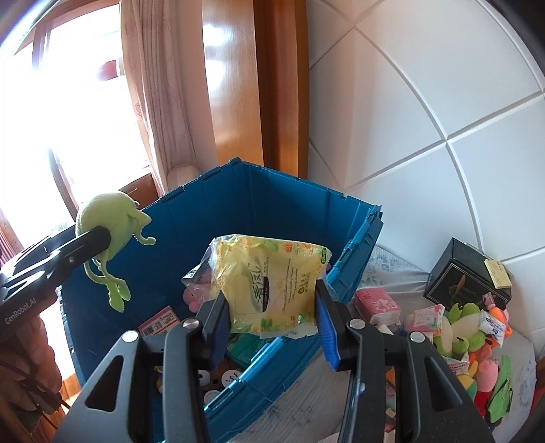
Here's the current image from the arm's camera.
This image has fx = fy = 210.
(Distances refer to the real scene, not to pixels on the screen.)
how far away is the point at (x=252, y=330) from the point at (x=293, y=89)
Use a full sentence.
The distance of the point at (x=293, y=89) from the point at (x=252, y=330) is about 24.9 inches.
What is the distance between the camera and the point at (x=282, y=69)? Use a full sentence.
The point at (x=282, y=69) lies at roughly 19.4 inches from the camera.
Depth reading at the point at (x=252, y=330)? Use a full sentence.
The camera is separated from the point at (x=252, y=330) by 3.9 inches.
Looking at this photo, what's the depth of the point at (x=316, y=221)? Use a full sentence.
The point at (x=316, y=221) appears at a camera distance of 19.2 inches.
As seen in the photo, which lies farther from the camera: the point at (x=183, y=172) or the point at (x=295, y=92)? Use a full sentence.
Comparing how far the point at (x=183, y=172) and the point at (x=295, y=92) are from the camera, the farther is the point at (x=183, y=172).
